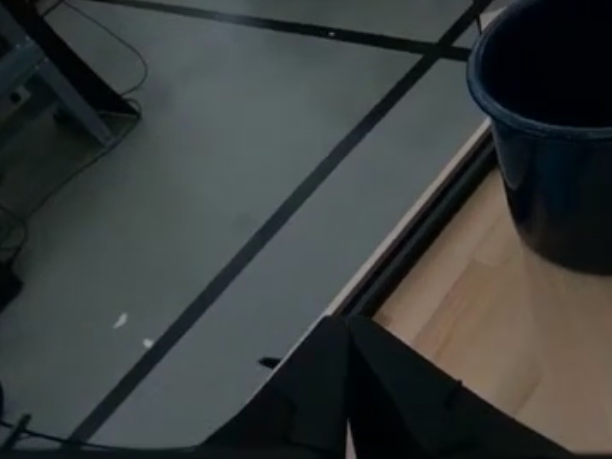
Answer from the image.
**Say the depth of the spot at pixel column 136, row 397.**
About 1.581 metres.

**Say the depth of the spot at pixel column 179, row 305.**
About 1.762 metres.

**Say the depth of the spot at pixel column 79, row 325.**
About 1.877 metres.

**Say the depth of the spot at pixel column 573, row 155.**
About 0.186 metres.

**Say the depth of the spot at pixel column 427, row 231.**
About 0.474 metres.

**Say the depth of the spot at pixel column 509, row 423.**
About 0.064 metres.

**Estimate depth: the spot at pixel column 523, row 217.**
About 0.243 metres.

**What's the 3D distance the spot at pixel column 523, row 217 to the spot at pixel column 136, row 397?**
About 1.540 metres.

